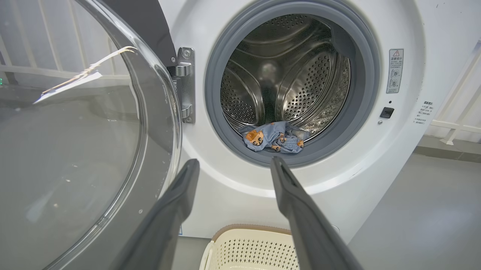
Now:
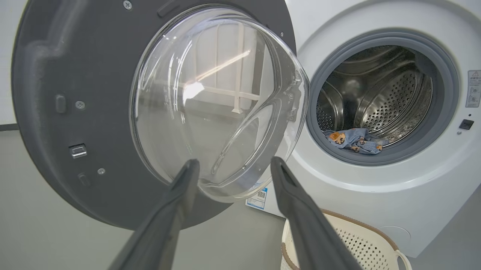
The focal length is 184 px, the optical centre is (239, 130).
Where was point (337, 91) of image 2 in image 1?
[253, 77]
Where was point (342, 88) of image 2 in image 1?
[258, 74]
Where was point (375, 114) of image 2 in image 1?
[295, 100]
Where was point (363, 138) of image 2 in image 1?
[284, 133]
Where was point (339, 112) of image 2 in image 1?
[259, 101]
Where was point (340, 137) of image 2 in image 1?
[258, 137]
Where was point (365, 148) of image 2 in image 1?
[286, 147]
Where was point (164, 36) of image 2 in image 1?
out of view
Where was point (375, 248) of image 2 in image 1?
hidden
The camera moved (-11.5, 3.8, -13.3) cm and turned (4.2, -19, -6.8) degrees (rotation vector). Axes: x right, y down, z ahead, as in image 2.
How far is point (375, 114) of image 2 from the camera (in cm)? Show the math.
Same point in image 1: (295, 100)
Lens distortion: small
With the camera's turn undone = (295, 100) rotated by (-4.2, 19, 6.8) degrees = (374, 122)
Disparity in y = 122 - 114 = 8 px, too small to triangulate
Depth by eye: about 68.0 cm
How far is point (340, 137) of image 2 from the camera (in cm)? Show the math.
Same point in image 1: (258, 137)
Lens distortion: small
With the camera's turn undone = (258, 137) rotated by (-4.2, 19, 6.8) degrees = (323, 158)
Disparity in y = 158 - 137 = 21 px
Pixels from centre = 158 - 130 = 28 px
Depth = (focal length * move down - pixels from centre * move ahead) / disparity = (184 * 3.8 - 28 * (-13.3)) / 21 = (699.2 - (-372.4)) / 21 = 1071.6 / 21 = 51.0 cm
